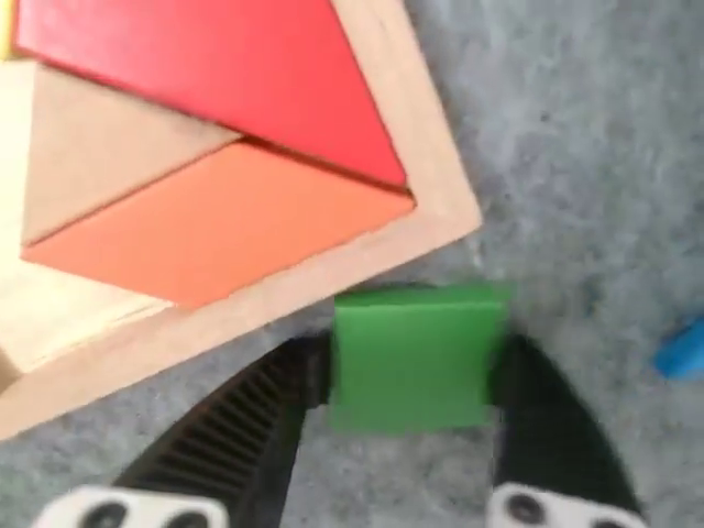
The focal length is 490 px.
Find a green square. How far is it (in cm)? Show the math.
Position in the image: (414, 347)
Opposite edges: (333, 358), (491, 358)
Size in the image = 491 − 333 = 158 px
True size ≈ 3.4 cm
Depth = focal length × true size / size in the image = 490 × 3.4 / 158 = 10.5 cm
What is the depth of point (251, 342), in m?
0.114
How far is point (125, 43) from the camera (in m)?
0.081
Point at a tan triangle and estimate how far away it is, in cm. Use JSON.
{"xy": [133, 140], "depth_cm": 8.8}
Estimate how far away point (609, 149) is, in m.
0.098
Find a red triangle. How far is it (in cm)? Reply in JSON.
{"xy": [267, 68], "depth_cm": 8.3}
